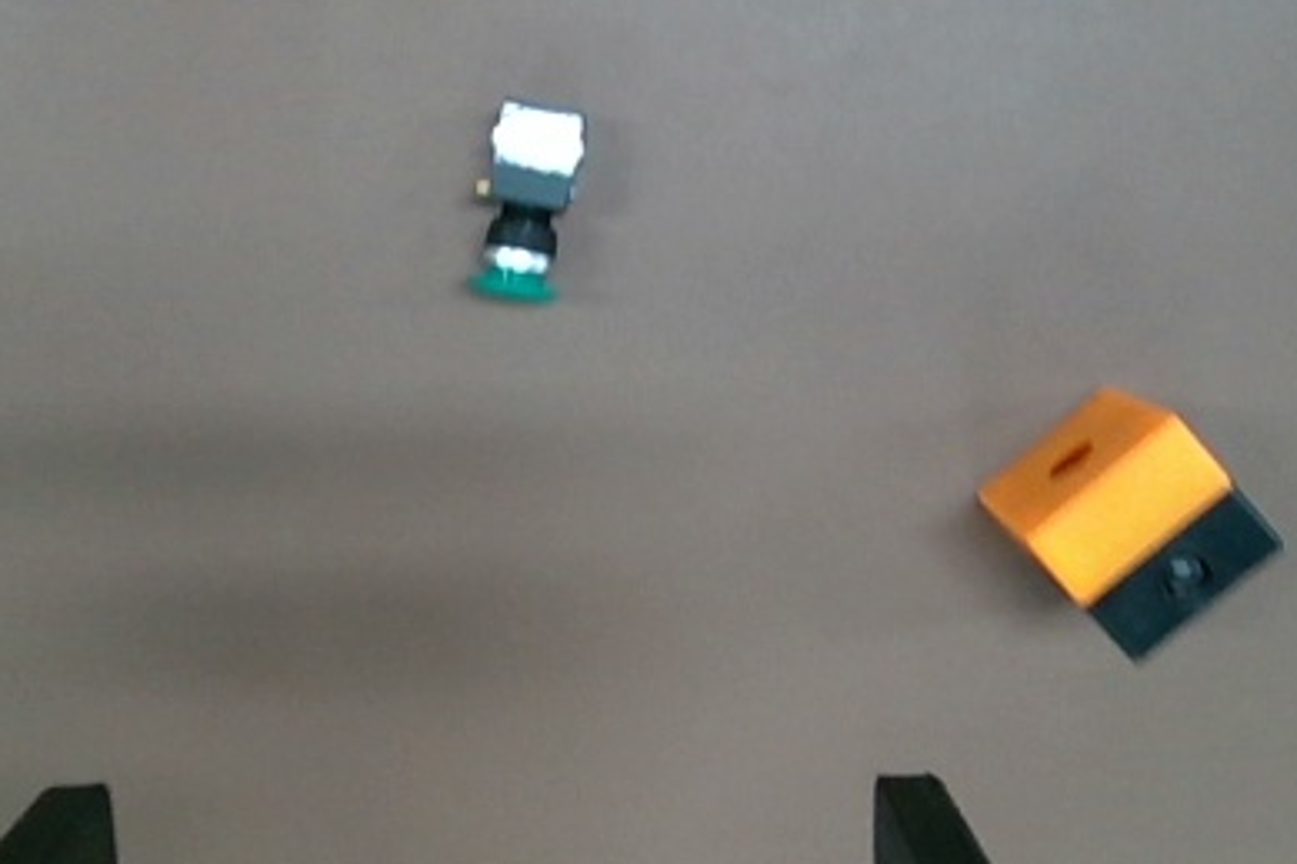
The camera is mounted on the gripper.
> 3.8 in of clearance, enough for the small orange-capped switch at pixel (1118, 502)? Answer yes or no.
Yes
> In this picture, how far from the camera is the small orange-capped switch at pixel (1118, 502) in inches?
18.6 in
